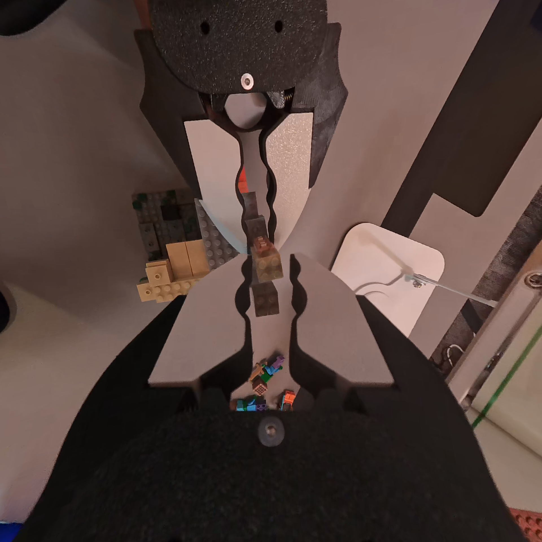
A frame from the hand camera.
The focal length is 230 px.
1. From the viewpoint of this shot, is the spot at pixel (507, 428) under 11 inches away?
Yes.
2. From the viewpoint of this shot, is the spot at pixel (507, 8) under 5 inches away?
No.
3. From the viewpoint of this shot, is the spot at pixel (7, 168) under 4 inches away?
No.
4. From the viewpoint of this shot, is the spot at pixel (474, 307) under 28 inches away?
No.
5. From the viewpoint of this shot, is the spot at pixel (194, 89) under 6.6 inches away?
Yes.
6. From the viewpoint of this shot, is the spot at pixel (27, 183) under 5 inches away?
No.
